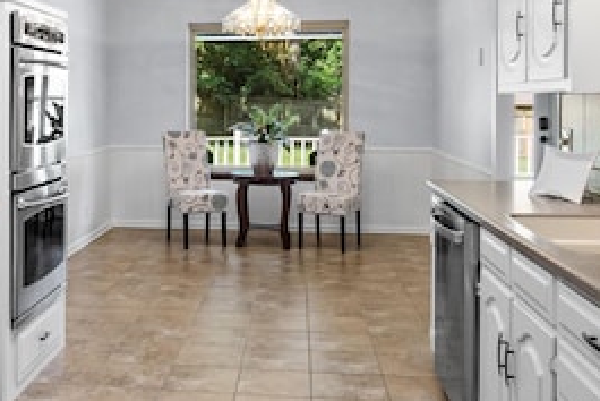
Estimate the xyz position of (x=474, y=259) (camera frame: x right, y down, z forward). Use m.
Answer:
(0.62, 0.21, 3.16)

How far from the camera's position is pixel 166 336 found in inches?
176

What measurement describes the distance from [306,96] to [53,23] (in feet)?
15.4

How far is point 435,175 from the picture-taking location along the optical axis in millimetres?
7810

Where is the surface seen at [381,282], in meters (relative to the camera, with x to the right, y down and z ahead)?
(0.54, 0.56, 5.97)

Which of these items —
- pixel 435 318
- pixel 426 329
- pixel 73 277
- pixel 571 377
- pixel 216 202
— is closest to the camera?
pixel 571 377

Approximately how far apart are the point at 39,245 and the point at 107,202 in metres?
4.34

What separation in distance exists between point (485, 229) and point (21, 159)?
187cm

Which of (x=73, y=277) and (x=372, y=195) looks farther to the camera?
(x=372, y=195)

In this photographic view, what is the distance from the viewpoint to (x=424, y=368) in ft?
13.6

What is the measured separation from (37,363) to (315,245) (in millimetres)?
3856

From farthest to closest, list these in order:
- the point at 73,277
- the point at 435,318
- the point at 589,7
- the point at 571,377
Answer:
the point at 73,277, the point at 435,318, the point at 589,7, the point at 571,377

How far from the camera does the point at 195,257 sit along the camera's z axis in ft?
21.9

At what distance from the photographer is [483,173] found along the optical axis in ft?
19.5

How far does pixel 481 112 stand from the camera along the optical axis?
596cm

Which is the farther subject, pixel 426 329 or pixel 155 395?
pixel 426 329

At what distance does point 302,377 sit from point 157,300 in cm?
160

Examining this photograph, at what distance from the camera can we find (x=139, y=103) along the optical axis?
7.95 m

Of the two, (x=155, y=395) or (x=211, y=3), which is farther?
(x=211, y=3)

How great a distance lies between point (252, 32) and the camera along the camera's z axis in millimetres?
6425

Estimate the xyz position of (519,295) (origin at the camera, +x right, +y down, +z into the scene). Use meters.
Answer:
(0.63, 0.27, 2.59)

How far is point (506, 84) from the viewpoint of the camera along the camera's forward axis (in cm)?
387

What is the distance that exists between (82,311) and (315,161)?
3.02 metres
